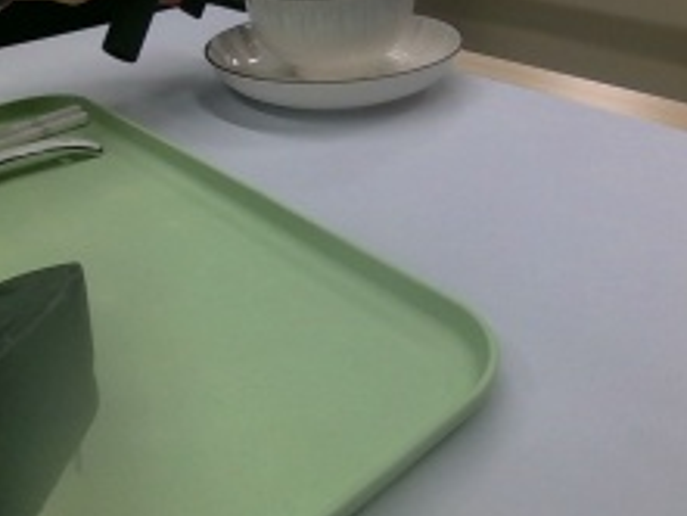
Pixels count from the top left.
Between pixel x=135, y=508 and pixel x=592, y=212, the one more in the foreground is pixel x=135, y=508.
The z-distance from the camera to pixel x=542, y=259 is twenty-nine centimetres.
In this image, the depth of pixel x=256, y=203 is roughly thirty-one centimetres.
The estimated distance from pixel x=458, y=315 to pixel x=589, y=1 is one hundred fifty-three centimetres.
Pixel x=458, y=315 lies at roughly twenty-four centimetres from the camera.
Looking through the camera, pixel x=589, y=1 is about one hundred fifty-four centimetres away.
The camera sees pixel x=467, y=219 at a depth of thirty-two centimetres.
